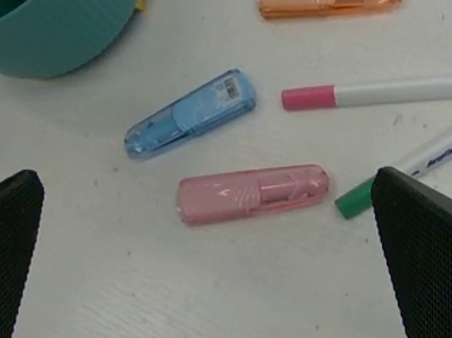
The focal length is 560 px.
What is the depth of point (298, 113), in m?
0.326
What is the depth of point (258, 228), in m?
0.312
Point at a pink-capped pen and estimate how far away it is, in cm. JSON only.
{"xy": [401, 91], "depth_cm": 30.8}
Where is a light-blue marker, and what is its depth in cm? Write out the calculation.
Pixel: (191, 111)
Opposite edges: (124, 145), (252, 85)
Size in the image = sqrt((252 - 124)^2 + (145 - 85)^2) = 141 px
Actual size ≈ 8.6 cm
Distance = focal length * actual size / size in the image = 560 * 8.6 / 141 = 34.2 cm
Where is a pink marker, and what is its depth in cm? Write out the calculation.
Pixel: (254, 194)
Opposite edges: (177, 203), (328, 185)
Size in the image = sqrt((328 - 177)^2 + (203 - 185)^2) = 152 px
Actual size ≈ 8.4 cm
Distance = focal length * actual size / size in the image = 560 * 8.4 / 152 = 30.9 cm
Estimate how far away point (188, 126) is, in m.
0.331
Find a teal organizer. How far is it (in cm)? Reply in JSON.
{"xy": [52, 4], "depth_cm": 30.1}
